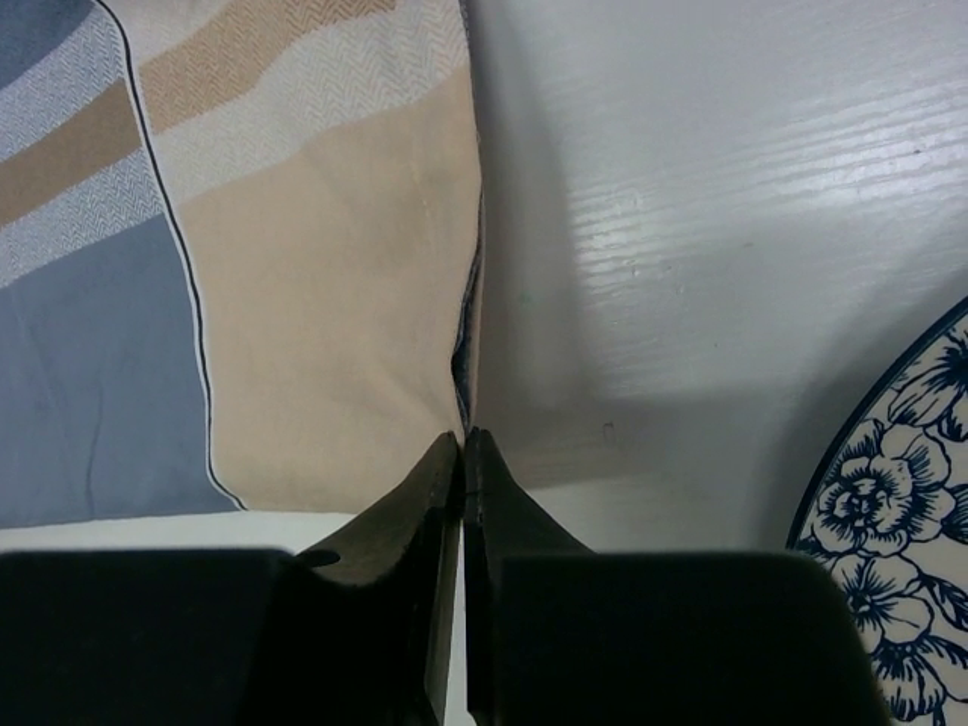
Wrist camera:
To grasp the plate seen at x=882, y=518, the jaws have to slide right.
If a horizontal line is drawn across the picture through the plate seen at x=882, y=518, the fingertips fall above it.
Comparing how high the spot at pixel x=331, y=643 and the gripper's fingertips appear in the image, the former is lower.
